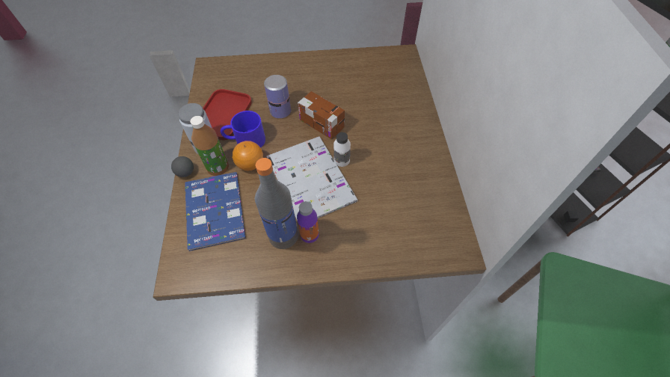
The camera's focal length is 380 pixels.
Operator: For the ball seen at (182, 166) and the point at (430, 113), which is farther from the camera? Use a full sentence.
Robot: Given the ball seen at (182, 166) and the point at (430, 113), the farther one from the lens is the point at (430, 113).
Operator: Is the point at (546, 265) more remote from the camera than the bottle seen at (342, 149)? True or false?
Robot: true
Operator: Can you tell how far the tray seen at (225, 109) is from the camera? Measure in centimeters. Use a full sentence.
Robot: Relative to the camera, the tray seen at (225, 109) sits at a depth of 120.2 cm.
Operator: Camera distance of the book seen at (312, 177)? Measure in centimeters. Use a full sentence.
Robot: From the lens, the book seen at (312, 177) is about 104.8 cm away.
Operator: For this image, determine the depth of the point at (568, 312). Measure in centimeters. Use a full sentence.
Robot: The distance between the lens and the point at (568, 312) is 116.2 cm.
